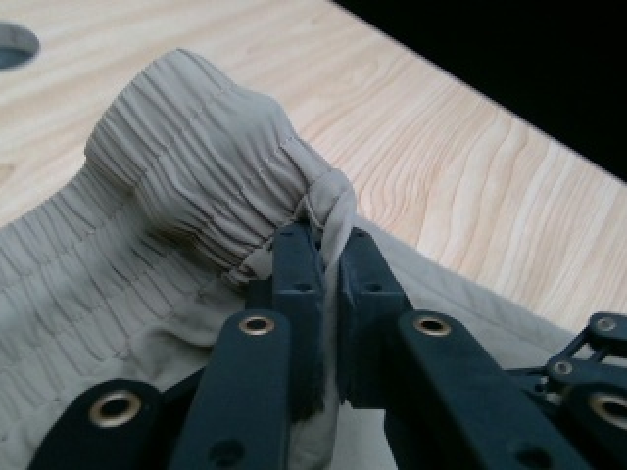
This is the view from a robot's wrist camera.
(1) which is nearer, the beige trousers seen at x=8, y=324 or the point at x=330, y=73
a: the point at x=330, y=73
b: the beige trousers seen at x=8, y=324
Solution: b
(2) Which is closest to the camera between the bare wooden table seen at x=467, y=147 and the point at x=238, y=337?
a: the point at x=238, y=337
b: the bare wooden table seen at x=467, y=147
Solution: a
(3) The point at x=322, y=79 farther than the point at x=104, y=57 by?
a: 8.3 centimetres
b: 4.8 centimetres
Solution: b
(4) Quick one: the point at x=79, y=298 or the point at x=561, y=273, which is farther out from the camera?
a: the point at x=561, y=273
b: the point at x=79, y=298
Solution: a
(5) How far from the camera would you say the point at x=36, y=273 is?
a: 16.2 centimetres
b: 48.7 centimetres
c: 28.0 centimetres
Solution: a
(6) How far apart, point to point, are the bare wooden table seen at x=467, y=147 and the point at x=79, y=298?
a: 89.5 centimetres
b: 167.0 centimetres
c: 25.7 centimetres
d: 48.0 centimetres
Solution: c
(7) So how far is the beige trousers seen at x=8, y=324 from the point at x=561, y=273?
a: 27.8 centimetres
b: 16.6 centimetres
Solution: a
